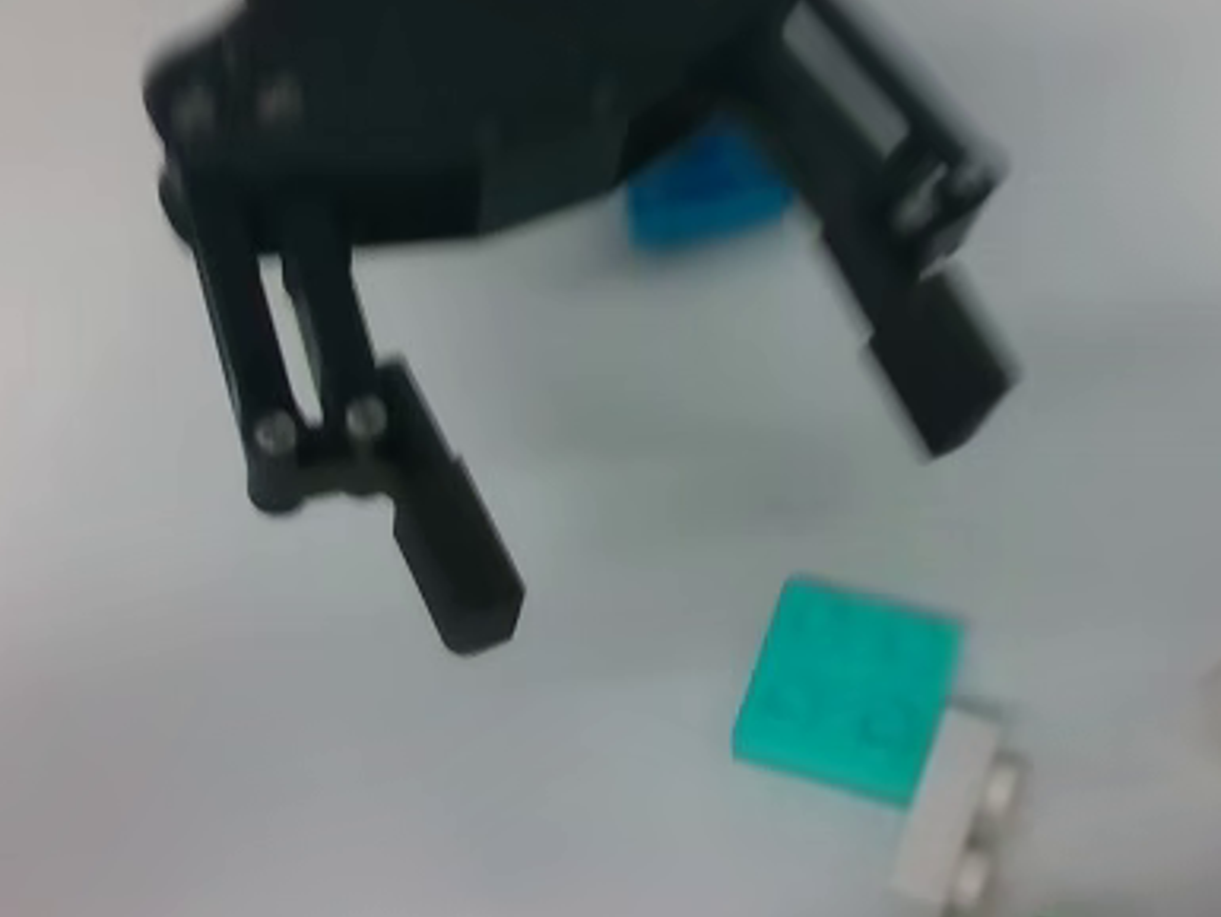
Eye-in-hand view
(1) Where should a robot be, right or left of the teal block seen at x=851, y=686, to pull it away from the side edge of the picture it's nearest?
Solution: left
(2) Suppose a toss meant for the blue block seen at x=708, y=188 hit the white block seen at x=968, y=782 instead. Did it go wide to the right or left of the target, as seen by the camera?
Solution: right
(3) If the teal block seen at x=851, y=686 were shoved to the right across the picture, would it head toward the edge or the middle?
Solution: the edge
(4) Suppose a hand passes sideways just in front of the lens, blocking the white block seen at x=968, y=782 later than the blue block seen at x=708, y=188. From which side, left or right, did it enter?
Solution: left
